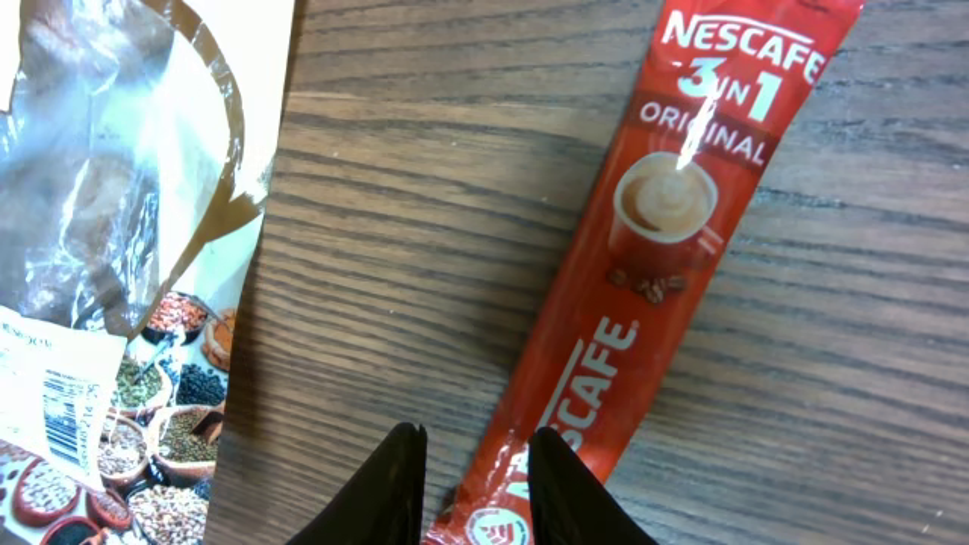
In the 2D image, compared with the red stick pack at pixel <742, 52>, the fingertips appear lower.
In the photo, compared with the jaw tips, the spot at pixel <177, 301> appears higher.
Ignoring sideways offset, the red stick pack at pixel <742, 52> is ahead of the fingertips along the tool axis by 2.6 cm.
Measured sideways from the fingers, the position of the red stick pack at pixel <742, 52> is 4.8 cm right.
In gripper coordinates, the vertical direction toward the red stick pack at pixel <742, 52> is up.
